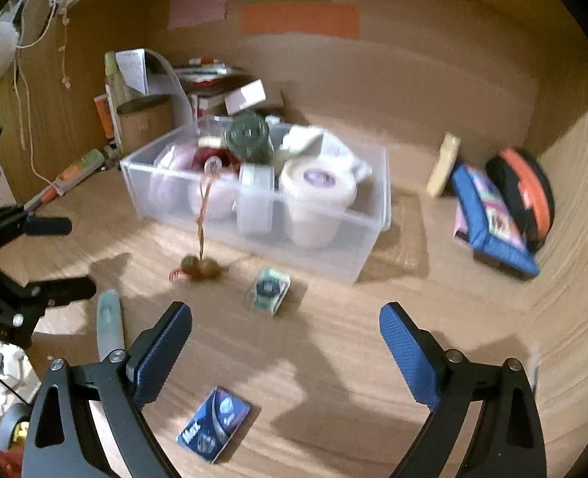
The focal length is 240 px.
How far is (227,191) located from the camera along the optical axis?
17.8 cm

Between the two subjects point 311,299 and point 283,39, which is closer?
point 311,299

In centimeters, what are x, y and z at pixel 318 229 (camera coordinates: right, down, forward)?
(1.8, -0.7, 17.5)

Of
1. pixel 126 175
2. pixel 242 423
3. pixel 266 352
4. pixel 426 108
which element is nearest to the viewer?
pixel 242 423

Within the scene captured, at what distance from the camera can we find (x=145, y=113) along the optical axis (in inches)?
10.33

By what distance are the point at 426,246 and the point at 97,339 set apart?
0.332 m

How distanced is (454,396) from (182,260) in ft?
0.674

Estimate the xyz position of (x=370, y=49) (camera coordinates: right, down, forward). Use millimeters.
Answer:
(119, -284, 271)

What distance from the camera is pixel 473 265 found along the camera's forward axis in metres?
0.234

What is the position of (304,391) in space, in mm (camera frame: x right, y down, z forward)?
(8, 100, 137)

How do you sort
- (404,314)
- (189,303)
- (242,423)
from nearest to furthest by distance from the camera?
1. (404,314)
2. (242,423)
3. (189,303)

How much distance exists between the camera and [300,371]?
5.82 inches

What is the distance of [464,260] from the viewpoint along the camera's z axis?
23.8cm

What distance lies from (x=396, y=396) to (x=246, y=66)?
1.618ft

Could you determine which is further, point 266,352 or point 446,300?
point 446,300

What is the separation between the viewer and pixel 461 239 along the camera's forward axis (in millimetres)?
257

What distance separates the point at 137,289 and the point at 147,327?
4.3 centimetres

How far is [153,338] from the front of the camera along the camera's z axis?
7.4 centimetres

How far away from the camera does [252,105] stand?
0.326 m

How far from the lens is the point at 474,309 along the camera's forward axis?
18.9cm

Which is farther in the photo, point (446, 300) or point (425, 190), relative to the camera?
point (425, 190)

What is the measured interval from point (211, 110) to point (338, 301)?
33.0 centimetres

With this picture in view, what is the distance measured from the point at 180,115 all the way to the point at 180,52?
19.0 centimetres
